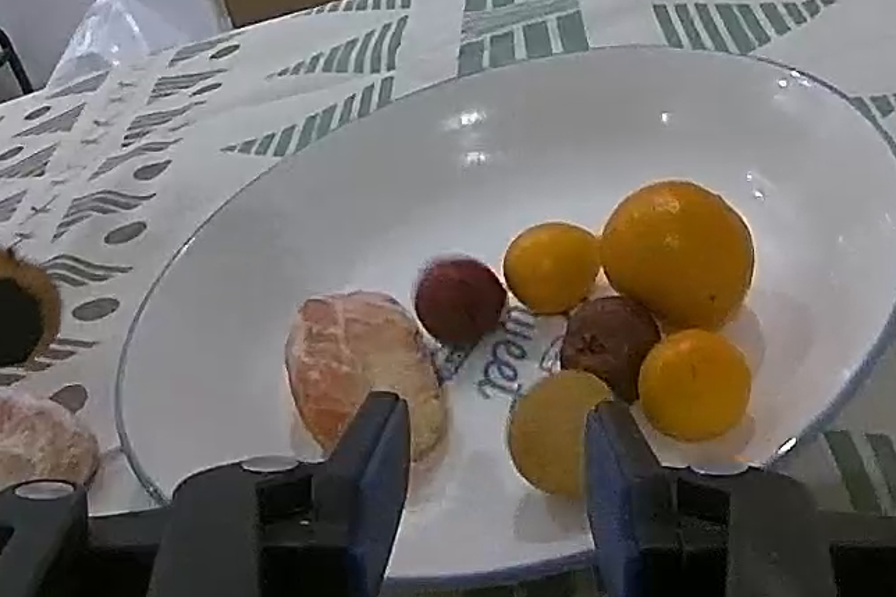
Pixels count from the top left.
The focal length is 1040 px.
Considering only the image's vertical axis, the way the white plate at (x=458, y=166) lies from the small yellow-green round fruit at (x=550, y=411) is up.
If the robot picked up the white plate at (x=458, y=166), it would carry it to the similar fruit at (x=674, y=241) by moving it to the right in the frame.
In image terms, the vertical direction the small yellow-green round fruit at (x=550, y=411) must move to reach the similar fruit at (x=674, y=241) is up.
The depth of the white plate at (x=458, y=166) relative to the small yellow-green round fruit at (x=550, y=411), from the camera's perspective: farther.
